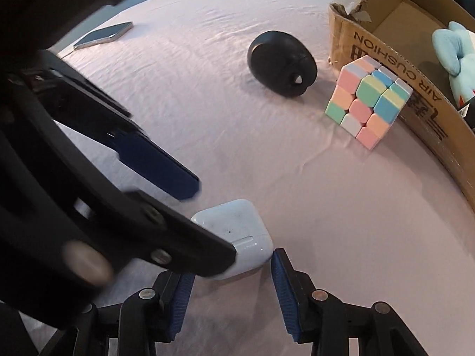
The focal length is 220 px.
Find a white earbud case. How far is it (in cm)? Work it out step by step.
Position in the image: (237, 234)
Edges: (222, 204), (244, 272)
Span in the image = √((244 − 222)² + (272 − 204)²) = 71 px
True span ≈ 4.2 cm
Depth = focal length × true span ÷ span in the image = 220 × 4.2 ÷ 71 = 13.0 cm
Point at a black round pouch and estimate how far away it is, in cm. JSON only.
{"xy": [281, 65], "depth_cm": 15.5}
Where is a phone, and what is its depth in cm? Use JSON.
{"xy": [103, 35], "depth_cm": 28.5}
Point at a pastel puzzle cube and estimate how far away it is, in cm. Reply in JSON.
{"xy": [367, 100], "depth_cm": 12.9}
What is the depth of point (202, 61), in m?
0.22
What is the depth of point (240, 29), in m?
0.26
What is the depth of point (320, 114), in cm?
17.9
